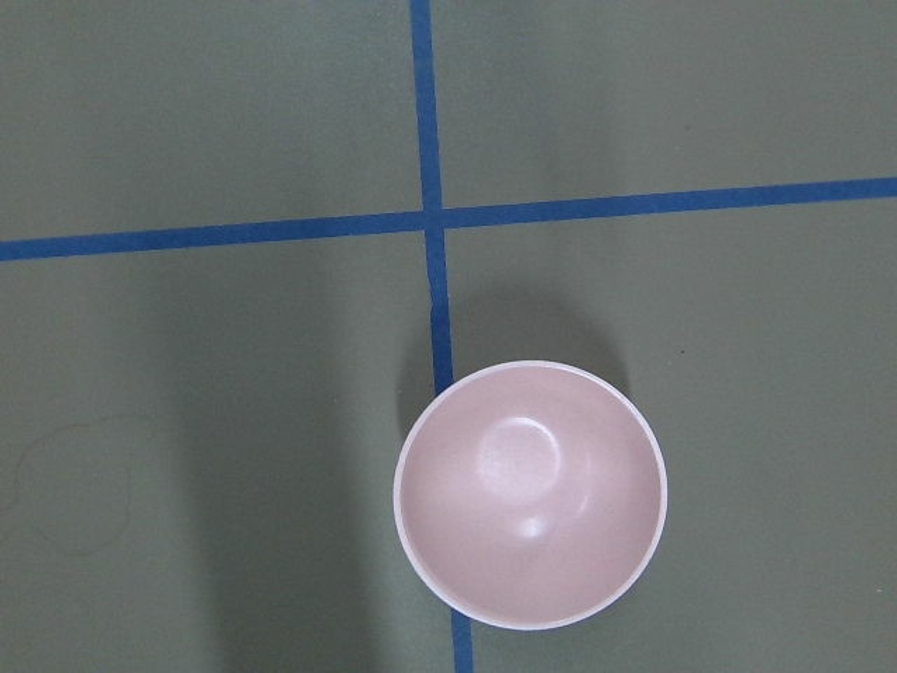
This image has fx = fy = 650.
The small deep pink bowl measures 12 centimeters across.
